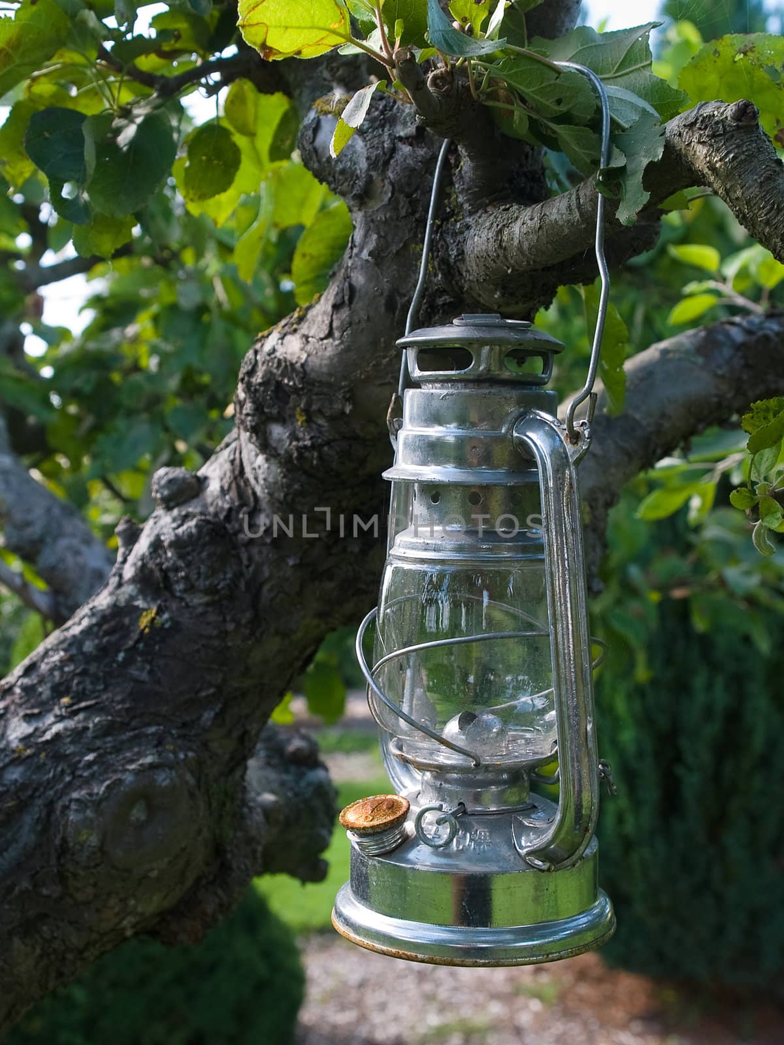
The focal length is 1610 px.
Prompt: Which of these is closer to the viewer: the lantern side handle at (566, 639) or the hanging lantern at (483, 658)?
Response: The lantern side handle is closer.

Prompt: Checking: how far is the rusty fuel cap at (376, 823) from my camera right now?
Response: About 64.7 centimeters.

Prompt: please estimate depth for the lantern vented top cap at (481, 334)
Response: About 65.9 centimeters from the camera.

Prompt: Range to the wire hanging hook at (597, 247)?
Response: The wire hanging hook at (597, 247) sits about 62.3 centimeters away.

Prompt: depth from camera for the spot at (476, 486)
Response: Depth: 66.4 centimeters.

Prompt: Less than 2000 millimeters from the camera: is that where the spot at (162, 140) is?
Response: Yes

